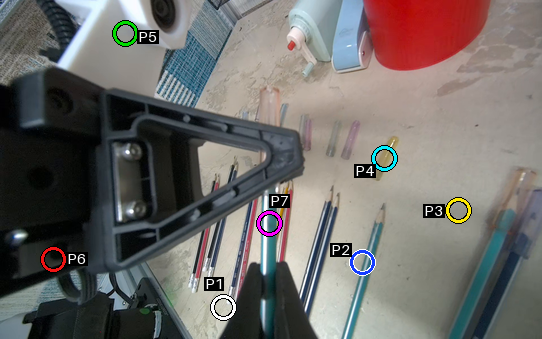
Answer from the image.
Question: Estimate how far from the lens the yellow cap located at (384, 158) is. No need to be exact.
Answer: about 21 cm

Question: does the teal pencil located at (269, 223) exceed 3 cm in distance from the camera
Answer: yes

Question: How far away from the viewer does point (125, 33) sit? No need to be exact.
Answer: about 10 cm

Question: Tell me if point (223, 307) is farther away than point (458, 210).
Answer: yes

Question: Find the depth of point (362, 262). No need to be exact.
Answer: about 19 cm

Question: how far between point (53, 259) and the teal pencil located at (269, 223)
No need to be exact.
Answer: about 8 cm

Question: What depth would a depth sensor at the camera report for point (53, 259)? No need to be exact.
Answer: about 7 cm

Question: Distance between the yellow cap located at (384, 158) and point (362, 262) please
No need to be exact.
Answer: about 10 cm

